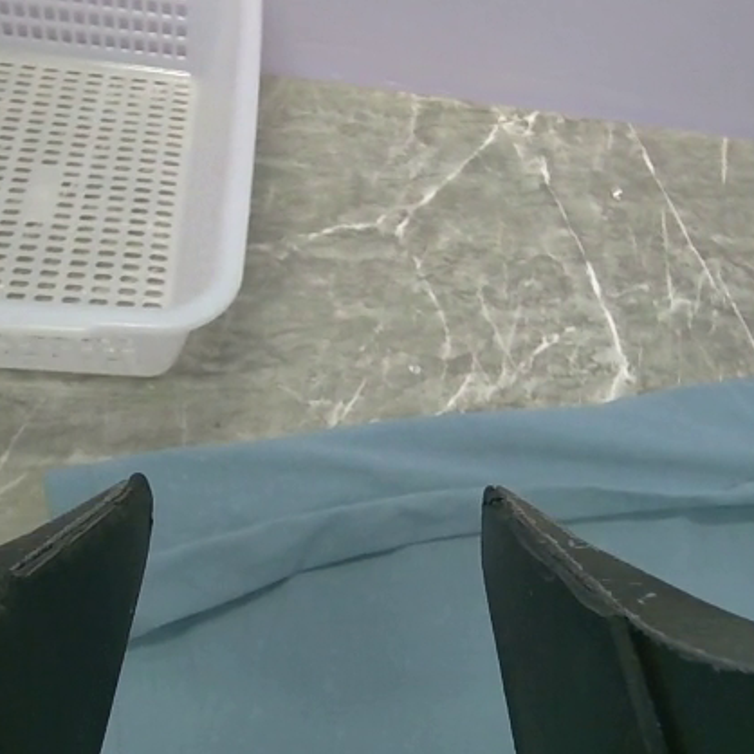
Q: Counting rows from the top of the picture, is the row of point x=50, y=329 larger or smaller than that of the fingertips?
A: smaller
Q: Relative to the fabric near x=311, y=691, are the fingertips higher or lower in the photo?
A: higher
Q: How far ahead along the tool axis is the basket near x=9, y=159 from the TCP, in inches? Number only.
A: 13.6
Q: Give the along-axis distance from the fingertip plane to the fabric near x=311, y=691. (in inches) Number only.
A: 1.3
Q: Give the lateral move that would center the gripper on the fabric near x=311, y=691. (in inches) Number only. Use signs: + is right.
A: -0.4
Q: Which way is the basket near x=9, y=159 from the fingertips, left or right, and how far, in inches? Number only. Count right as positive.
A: -8.7
